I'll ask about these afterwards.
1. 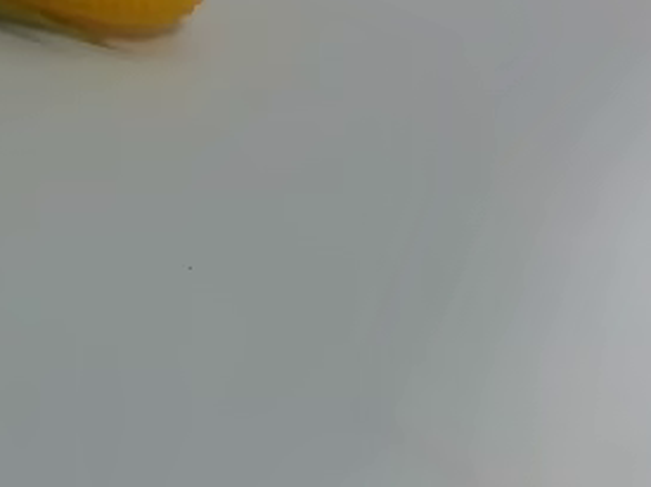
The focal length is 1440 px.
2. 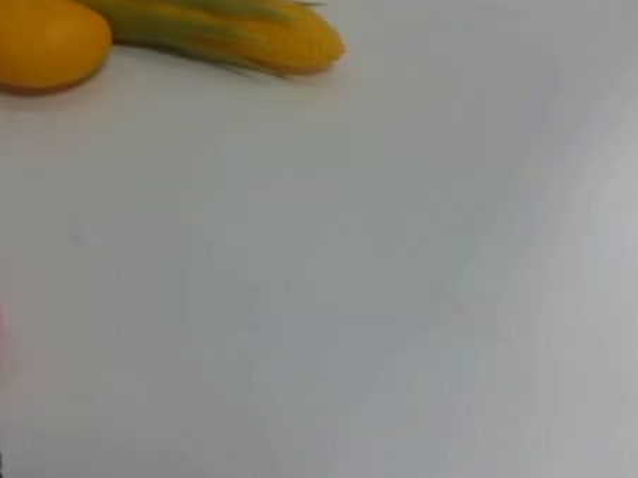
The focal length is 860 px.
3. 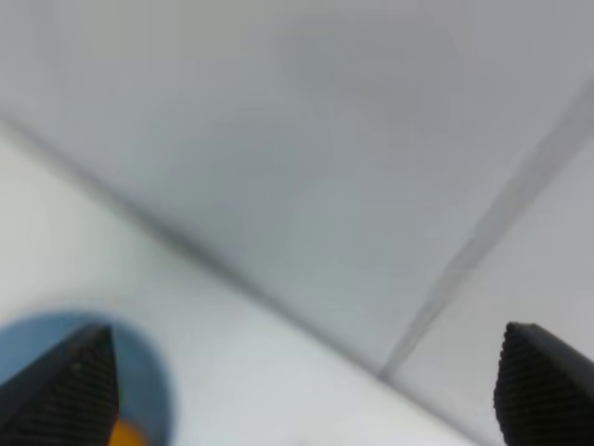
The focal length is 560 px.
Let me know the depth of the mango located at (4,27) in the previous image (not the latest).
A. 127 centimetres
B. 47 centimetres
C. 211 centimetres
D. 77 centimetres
B
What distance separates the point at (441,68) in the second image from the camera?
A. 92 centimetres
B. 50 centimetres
B
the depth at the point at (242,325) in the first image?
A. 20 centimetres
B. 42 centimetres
B
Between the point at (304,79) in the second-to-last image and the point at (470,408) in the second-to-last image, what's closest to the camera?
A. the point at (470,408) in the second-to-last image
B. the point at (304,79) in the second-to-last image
A
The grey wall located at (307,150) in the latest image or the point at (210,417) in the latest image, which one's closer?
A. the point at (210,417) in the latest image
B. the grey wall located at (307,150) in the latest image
B
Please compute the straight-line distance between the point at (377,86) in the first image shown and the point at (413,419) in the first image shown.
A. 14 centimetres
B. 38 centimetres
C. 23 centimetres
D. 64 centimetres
A
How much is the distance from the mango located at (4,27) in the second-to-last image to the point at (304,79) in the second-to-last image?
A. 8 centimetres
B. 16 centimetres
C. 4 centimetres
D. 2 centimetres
B
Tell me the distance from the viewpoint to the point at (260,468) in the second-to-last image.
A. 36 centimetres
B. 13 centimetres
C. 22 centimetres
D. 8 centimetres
A
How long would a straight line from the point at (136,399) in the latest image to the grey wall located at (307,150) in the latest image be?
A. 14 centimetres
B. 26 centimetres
B
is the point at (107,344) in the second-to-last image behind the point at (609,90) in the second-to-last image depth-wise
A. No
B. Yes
A
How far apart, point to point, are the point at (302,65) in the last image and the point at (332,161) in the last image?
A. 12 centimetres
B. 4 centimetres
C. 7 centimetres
C
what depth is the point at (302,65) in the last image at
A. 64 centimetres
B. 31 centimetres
B
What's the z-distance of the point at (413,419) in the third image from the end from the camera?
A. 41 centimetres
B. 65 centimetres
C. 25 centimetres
A
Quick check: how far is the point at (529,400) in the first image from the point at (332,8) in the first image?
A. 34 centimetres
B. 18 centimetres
B
